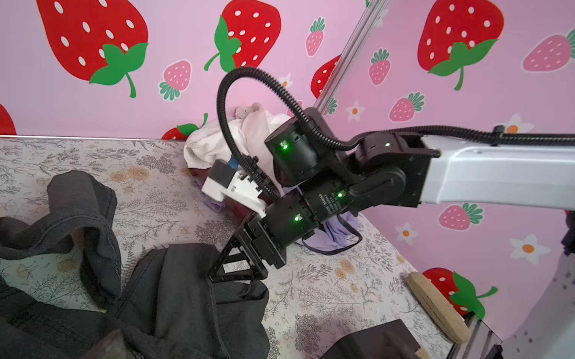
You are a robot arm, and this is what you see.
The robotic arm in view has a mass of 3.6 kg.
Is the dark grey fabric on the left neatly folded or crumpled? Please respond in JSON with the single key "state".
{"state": "crumpled"}

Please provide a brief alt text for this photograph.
Robotic arm above a table with cloths

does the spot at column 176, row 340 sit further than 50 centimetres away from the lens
Nope.

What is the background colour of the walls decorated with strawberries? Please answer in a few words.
Pink

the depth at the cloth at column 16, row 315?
The depth is 22.7 centimetres.

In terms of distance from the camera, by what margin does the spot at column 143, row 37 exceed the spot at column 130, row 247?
Looks like 10.2 centimetres.

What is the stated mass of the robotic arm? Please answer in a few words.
3.6 kg

